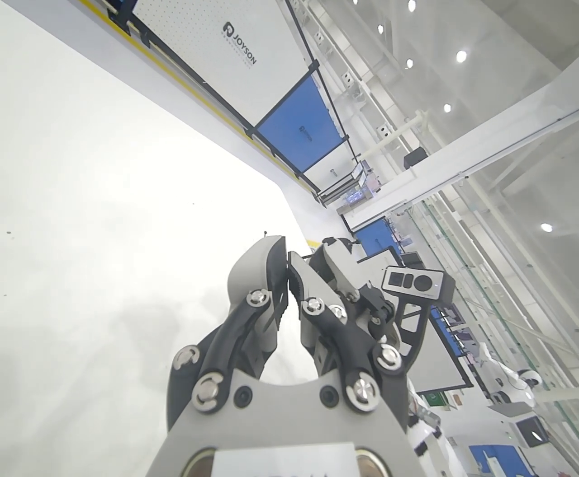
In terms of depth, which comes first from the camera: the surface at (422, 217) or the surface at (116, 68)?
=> the surface at (116, 68)
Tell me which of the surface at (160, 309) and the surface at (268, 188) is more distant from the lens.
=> the surface at (268, 188)
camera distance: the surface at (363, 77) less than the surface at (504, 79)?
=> no
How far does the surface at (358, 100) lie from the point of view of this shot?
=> 4.80m
